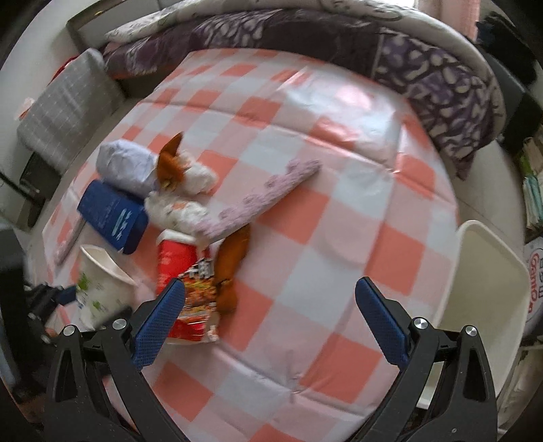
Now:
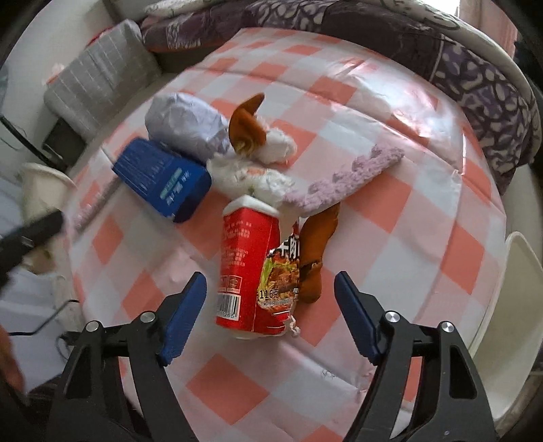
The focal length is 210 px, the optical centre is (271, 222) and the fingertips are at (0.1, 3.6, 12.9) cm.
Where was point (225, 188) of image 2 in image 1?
[157, 222]
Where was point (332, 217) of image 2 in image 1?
[241, 238]
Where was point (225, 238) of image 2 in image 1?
[157, 264]
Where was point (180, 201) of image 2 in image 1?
[126, 236]
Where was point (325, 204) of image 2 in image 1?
[229, 229]
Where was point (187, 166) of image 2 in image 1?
[129, 206]
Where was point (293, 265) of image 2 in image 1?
[206, 283]
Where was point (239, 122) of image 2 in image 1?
[161, 164]
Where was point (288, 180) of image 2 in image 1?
[203, 210]
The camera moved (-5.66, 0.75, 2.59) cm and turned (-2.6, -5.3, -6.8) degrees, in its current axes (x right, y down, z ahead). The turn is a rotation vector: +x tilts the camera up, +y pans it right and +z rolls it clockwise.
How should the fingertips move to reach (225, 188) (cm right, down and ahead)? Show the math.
In image 1: (157, 222)
Lens distortion: too large to triangulate
Depth by eye ~ 17.4 cm
Right of the camera = (x - centre x) * depth / focal length = (225 - 271) * 17.4 / 210 = -3.8 cm
Down from the camera = (y - centre y) * depth / focal length = (188 - 222) * 17.4 / 210 = -2.8 cm
From the fingertips = (right, down, depth) - fingertips = (-3.8, -2.8, 17.4) - (0.1, 3.6, 12.9) = (-3.9, -6.4, 4.5) cm
Would closing now pinch that exact spot? no
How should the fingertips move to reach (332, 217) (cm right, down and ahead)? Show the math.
In image 1: (241, 238)
Lens distortion: small
Without the rotation = (241, 238) rotated by (2.6, 5.3, 6.8) degrees = (260, 226)
Disparity in x = 260 - 332 = -72 px
Pixels from centre = 260 - 271 = -11 px
Depth = (focal length * move right - pixels from centre * move ahead) / disparity = (210 * (-5.66) - (-11) * 2.59) / (-72) = (-1188.6 - (-28.49)) / (-72) = -1160.11 / (-72) = 16.1 cm
Right of the camera ~ 4.8 cm
Down from the camera ~ -0.5 cm
From the fingertips = (right, down, depth) - fingertips = (4.8, -0.5, 16.1) - (0.1, 3.6, 12.9) = (4.7, -4.1, 3.2) cm
Would closing now pinch that exact spot? no
